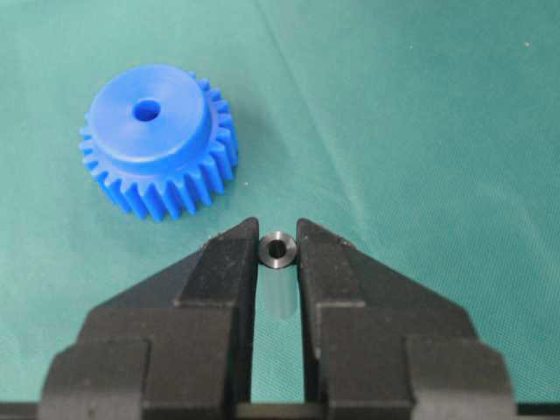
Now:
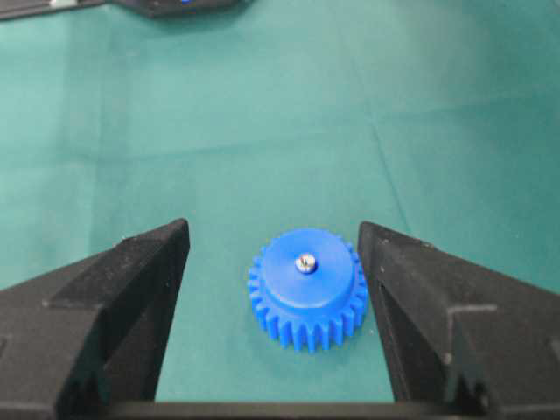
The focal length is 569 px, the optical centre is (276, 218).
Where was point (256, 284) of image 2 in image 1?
[90, 145]
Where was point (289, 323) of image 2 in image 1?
[134, 185]
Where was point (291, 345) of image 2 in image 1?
[148, 214]
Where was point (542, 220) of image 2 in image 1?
[439, 26]
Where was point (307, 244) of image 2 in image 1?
[146, 84]
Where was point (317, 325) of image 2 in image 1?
[169, 183]
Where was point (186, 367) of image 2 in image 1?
[22, 261]
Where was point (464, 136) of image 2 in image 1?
out of view
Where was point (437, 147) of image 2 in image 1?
out of view
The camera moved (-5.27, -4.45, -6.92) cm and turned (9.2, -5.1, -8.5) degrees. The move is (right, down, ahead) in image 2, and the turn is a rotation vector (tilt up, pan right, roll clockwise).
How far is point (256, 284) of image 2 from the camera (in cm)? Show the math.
In image 1: (90, 145)
Lens distortion: small
Corrected for the turn = (90, 145) rotated by (-9.2, 5.1, 8.5) degrees = (152, 215)
Parallax in x = 152 - 256 = -104 px
Pixels from centre = 152 - 276 = -124 px
Depth = (focal length × move right - pixels from centre × move ahead) / parallax = (569 × (-5.27) - (-124) × (-6.92)) / (-104) = (-2998.63 - 858.08) / (-104) = -3856.71 / (-104) = 37.1 cm
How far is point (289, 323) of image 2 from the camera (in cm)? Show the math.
In image 1: (134, 185)
Lens distortion: small
Corrected for the turn = (134, 185) rotated by (-9.2, 5.1, 8.5) degrees = (186, 259)
Parallax in x = 186 - 289 = -103 px
Pixels from centre = 186 - 276 = -90 px
Depth = (focal length × move right - pixels from centre × move ahead) / parallax = (569 × (-5.27) - (-90) × (-6.92)) / (-103) = (-2998.63 - 622.8) / (-103) = -3621.43 / (-103) = 35.2 cm
